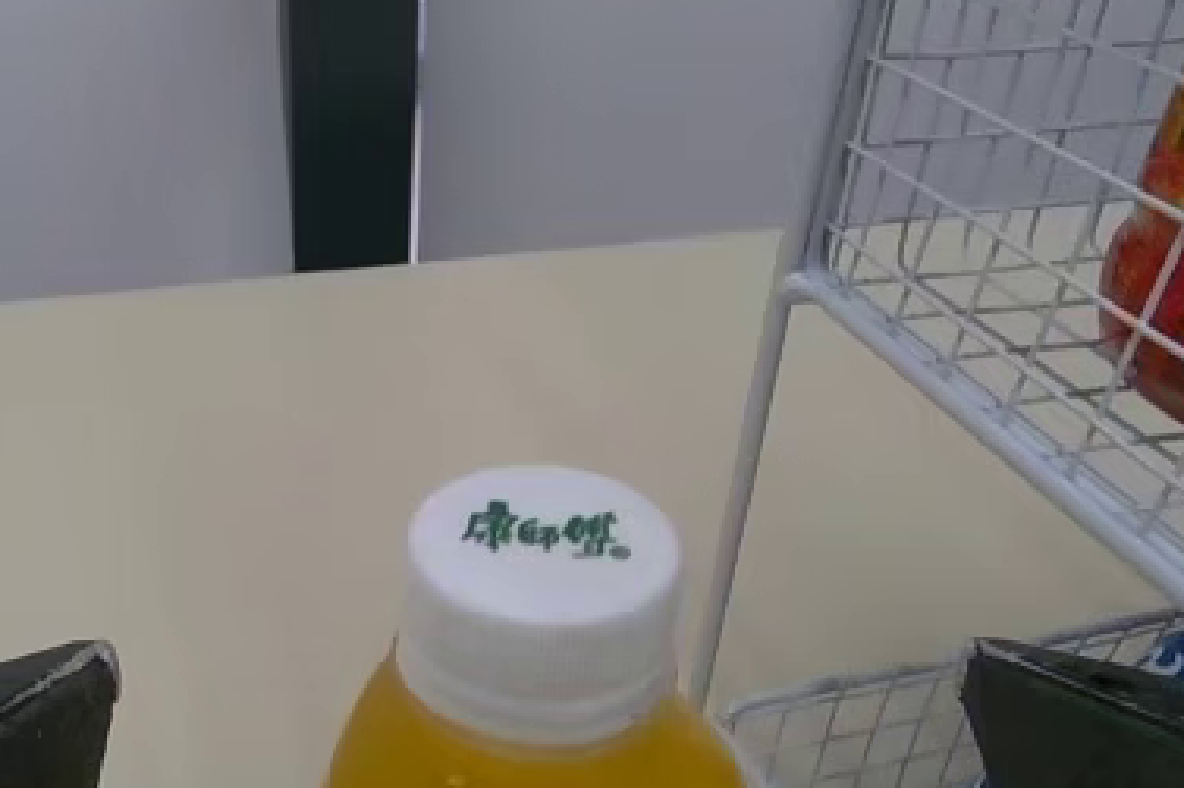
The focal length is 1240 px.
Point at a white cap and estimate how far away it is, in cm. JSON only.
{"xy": [541, 594], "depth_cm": 12.1}
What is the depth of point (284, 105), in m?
0.646
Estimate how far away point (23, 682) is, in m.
0.085
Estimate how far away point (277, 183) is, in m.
0.679
